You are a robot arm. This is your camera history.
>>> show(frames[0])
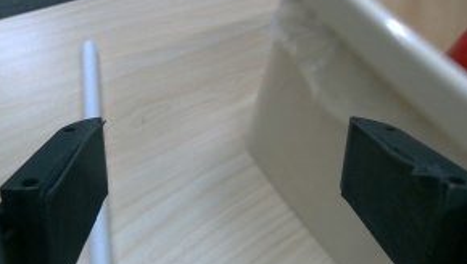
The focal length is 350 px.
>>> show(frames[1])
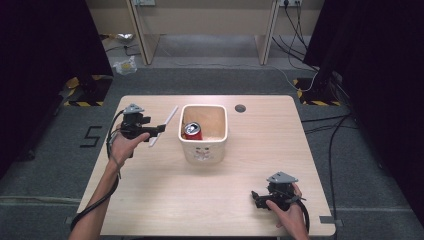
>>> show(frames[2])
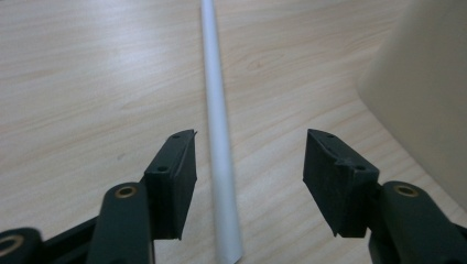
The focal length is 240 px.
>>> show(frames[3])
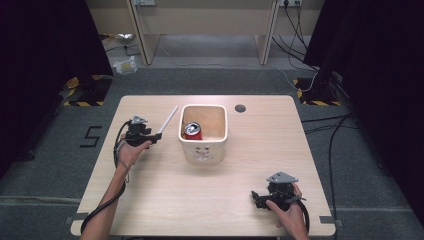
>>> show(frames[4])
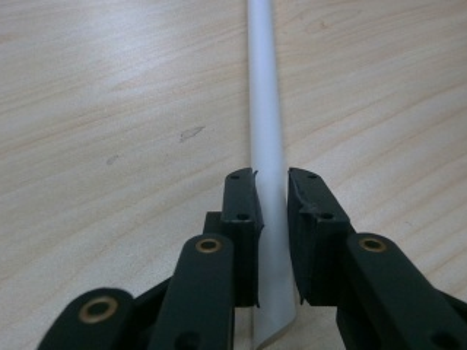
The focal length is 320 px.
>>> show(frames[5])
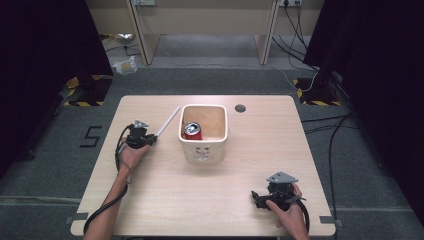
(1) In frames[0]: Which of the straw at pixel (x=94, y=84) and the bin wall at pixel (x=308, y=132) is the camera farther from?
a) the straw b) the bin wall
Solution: a
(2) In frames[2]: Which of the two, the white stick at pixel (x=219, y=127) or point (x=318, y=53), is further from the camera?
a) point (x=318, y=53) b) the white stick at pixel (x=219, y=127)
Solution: a
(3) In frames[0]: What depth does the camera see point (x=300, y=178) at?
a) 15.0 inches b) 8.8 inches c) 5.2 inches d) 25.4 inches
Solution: b
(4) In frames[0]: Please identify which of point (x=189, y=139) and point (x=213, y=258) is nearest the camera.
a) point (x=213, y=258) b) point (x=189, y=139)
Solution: a
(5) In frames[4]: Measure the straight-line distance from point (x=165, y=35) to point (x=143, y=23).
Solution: 0.6 inches.
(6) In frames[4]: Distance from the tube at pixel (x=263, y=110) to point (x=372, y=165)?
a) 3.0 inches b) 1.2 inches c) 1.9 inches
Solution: c
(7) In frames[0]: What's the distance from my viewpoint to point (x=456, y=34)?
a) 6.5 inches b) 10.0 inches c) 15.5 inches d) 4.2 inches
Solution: b
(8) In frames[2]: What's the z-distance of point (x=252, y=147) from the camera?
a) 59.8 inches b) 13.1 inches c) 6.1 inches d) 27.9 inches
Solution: c
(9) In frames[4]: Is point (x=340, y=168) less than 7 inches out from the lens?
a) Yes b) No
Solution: a
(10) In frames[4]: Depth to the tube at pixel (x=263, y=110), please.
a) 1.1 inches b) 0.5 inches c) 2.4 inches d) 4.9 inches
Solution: d
